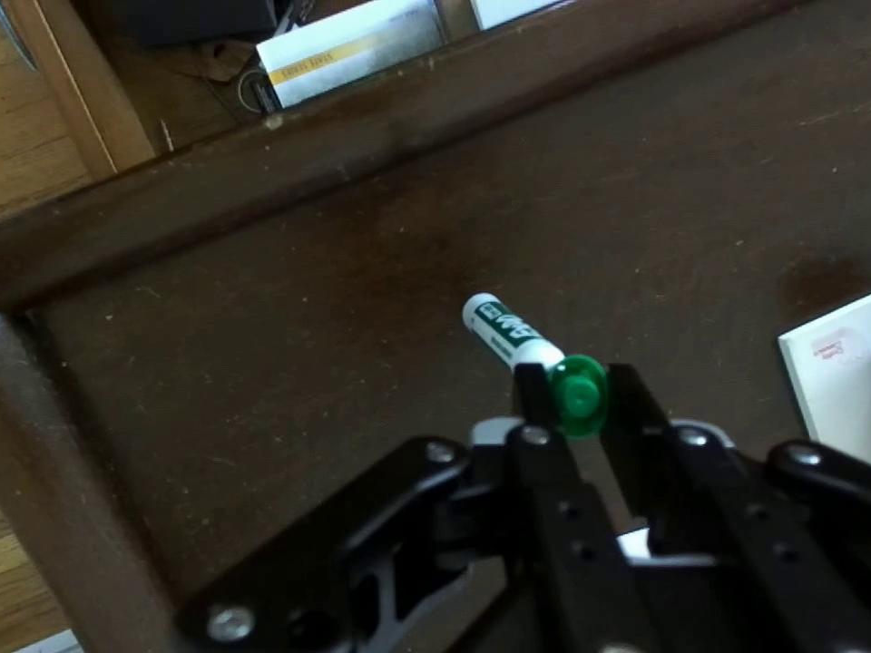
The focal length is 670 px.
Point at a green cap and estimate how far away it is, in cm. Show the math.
Location: (577, 377)
Opposite edges: (572, 356), (591, 434)
Size in pixels = √((591 - 572)² + (434 - 356)²) = 80 px
Actual size ≈ 2.0 cm
Distance = focal length · actual size / size in pixels = 670 · 2.0 / 80 = 16.8 cm
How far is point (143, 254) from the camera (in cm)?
27.3
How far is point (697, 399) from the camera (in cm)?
31.8
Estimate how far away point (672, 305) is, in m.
0.308
